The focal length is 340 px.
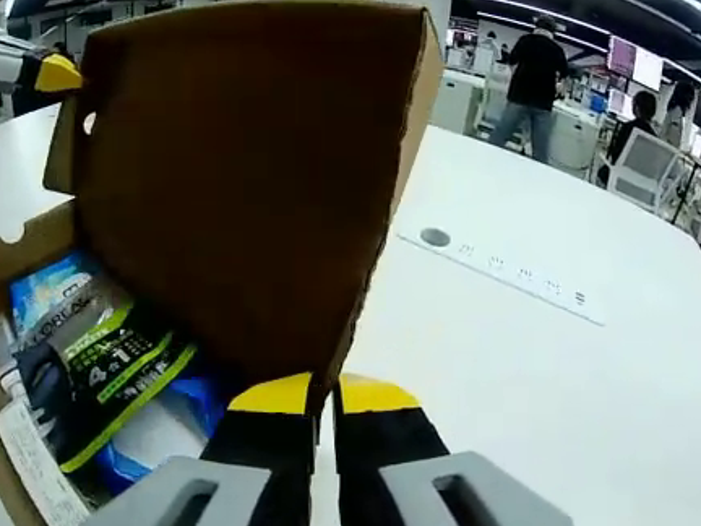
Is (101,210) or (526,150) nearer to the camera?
(101,210)

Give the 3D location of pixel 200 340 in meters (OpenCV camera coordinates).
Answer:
(-0.085, 0.046, 0.180)

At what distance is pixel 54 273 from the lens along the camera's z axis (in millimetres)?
237

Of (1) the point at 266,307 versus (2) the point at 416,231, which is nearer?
(1) the point at 266,307

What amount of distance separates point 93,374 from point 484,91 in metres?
3.145

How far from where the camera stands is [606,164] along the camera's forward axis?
73.75 inches

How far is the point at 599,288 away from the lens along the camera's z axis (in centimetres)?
38.4

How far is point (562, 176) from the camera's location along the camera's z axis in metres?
0.743

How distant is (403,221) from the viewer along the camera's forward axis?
1.511ft

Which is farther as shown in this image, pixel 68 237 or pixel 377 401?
pixel 68 237

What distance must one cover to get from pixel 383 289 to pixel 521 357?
0.511 feet

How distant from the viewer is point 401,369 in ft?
0.890

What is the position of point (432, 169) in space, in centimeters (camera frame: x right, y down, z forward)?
(16.1, -17.7, 63.2)

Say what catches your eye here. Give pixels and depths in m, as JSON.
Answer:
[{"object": "green-and-black packet", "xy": [103, 369], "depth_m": 0.162}, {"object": "long socket strip", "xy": [500, 271], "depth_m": 0.393}, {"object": "blue packet", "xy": [54, 288], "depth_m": 0.228}]

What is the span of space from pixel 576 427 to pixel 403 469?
26.5 cm

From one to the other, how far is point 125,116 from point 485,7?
6.511 m

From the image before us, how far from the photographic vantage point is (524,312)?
0.338 meters

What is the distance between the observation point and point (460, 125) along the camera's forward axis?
107.60 inches
